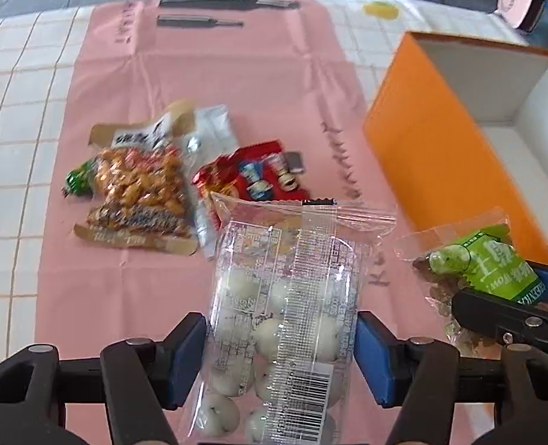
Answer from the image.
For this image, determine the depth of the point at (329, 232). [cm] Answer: 15.3 cm.
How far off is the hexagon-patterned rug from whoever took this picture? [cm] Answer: No hexagon-patterned rug in view, so I can't say.
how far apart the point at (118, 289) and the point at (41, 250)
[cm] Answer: 6.8 cm.
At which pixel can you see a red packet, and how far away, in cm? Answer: (250, 182), 31.4 cm
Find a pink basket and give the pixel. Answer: I can't answer that: there isn't a pink basket in the photo.
